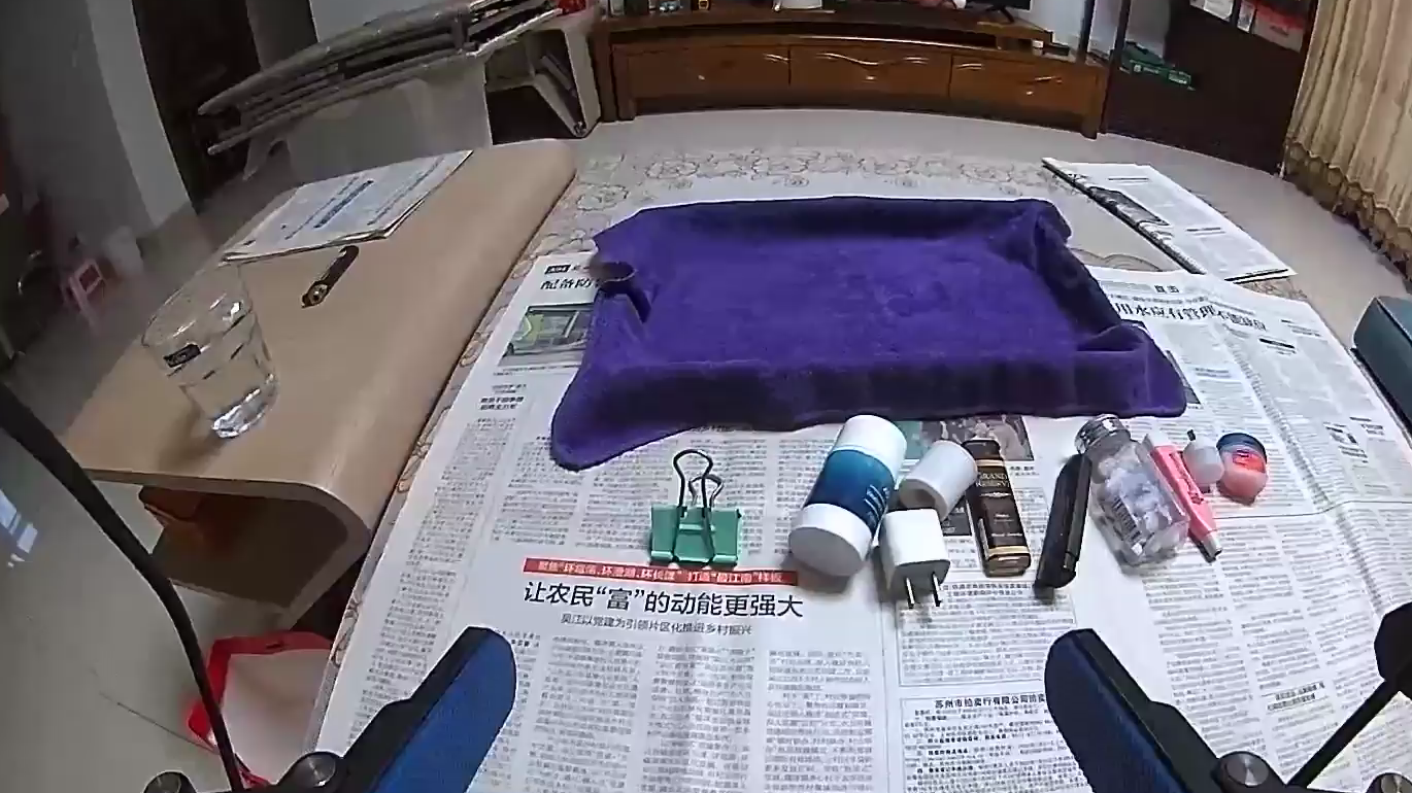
<question>On the image's horizontal axis, does the teal binder clip fall left or right of the white plug?</question>
<answer>Left</answer>
<question>In the robot's view, is the white plug narrower than 50 millimeters? Yes or no?</question>
<answer>Yes</answer>
<question>Taking the purple towel at (766, 315) as the reference, is the white plug farther or closer from the camera's point of view?</question>
<answer>Closer</answer>
<question>With respect to the picture, does the purple towel at (766, 315) head down or up to reach the white plug?</question>
<answer>Down</answer>
<question>When the teal binder clip is moved to the purple towel at (766, 315), is the motion up or down in the image?</question>
<answer>Up</answer>
